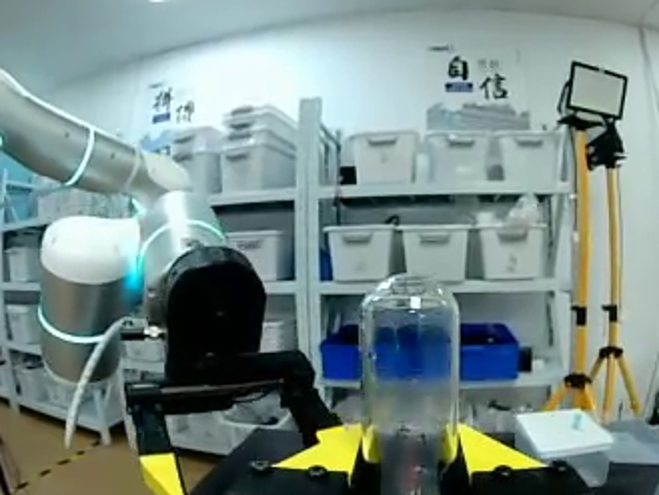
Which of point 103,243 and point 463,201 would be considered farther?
point 463,201

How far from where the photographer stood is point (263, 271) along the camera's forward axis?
1978 mm

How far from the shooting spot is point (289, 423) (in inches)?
72.94

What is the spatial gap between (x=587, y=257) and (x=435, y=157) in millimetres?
787

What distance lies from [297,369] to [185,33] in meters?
3.020

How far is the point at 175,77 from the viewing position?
2.763 meters

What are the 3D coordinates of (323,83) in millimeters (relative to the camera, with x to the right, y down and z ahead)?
(-67, -1005, 2471)

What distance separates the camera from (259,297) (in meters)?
0.279

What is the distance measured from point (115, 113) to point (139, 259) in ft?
10.189

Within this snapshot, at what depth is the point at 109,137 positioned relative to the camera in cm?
61.7

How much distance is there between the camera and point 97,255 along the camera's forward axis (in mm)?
354

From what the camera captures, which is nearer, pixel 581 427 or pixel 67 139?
pixel 581 427

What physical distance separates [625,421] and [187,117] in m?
2.877

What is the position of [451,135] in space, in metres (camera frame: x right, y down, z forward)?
(0.517, -0.497, 1.748)

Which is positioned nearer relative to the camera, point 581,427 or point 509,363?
point 581,427

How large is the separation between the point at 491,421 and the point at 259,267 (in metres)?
1.308

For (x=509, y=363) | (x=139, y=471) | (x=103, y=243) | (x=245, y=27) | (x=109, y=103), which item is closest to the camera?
(x=103, y=243)

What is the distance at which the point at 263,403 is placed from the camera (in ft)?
6.773

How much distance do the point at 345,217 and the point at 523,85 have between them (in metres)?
1.309

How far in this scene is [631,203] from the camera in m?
1.983

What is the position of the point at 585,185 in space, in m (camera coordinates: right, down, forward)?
(1.017, -0.270, 1.467)

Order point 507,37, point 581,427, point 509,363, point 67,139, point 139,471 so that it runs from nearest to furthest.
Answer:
1. point 581,427
2. point 67,139
3. point 509,363
4. point 139,471
5. point 507,37

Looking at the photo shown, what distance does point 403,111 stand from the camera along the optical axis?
2.339 metres
